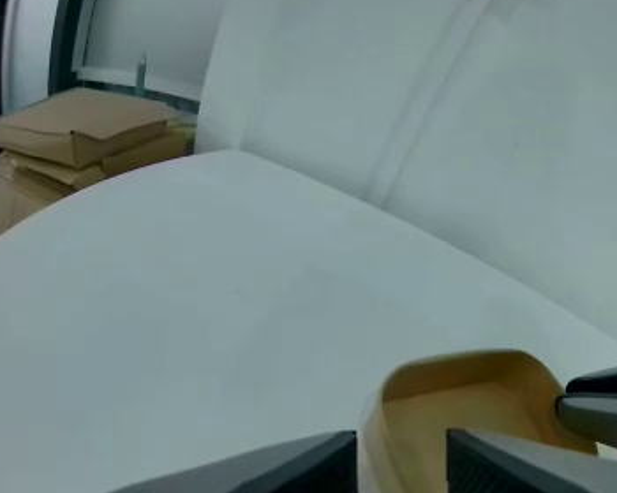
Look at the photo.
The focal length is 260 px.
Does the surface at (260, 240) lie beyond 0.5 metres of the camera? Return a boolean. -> False
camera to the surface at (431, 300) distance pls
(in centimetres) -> The surface at (431, 300) sits about 27.3 centimetres away.
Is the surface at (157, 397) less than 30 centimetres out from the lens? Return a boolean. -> True
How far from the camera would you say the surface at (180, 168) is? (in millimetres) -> About 385 millimetres.
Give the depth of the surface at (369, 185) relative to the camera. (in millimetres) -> Approximately 482 millimetres.
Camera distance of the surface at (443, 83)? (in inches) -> Looks like 14.6 inches.
